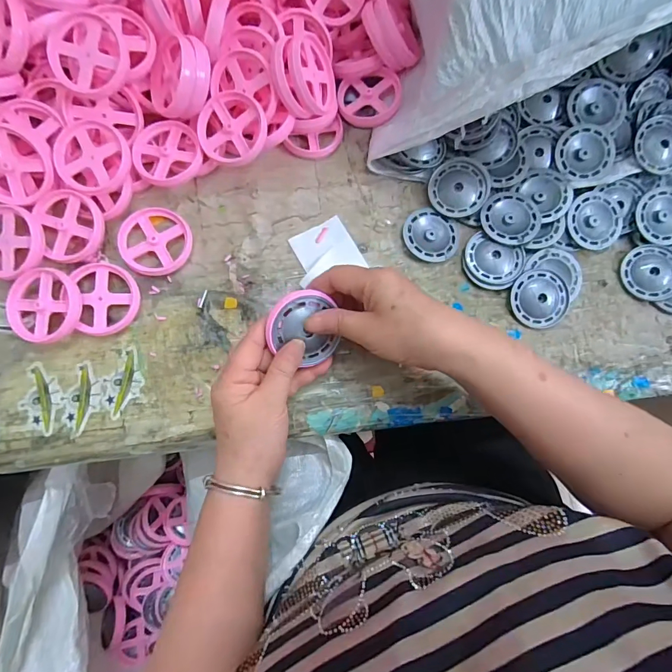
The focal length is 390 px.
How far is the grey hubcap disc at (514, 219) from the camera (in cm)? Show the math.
Edges: (480, 219), (541, 219)
True size: about 6.0 cm
Apparent size = 541 - 480 = 61 px
Depth = focal length * true size / apparent size = 390 * 6.0 / 61 = 38.4 cm
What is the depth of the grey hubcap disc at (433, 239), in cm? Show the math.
Edges: (401, 235), (458, 235)
True size: about 5.7 cm
Apparent size = 458 - 401 = 57 px
Depth = focal length * true size / apparent size = 390 * 5.7 / 57 = 39.0 cm
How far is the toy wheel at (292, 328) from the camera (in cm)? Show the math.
Edges: (303, 289), (303, 368)
True size: about 6.5 cm
Apparent size = 368 - 289 = 79 px
Depth = focal length * true size / apparent size = 390 * 6.5 / 79 = 32.1 cm
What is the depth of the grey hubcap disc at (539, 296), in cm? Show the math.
Edges: (509, 299), (569, 299)
True size: about 5.9 cm
Apparent size = 569 - 509 = 60 px
Depth = focal length * true size / apparent size = 390 * 5.9 / 60 = 38.4 cm
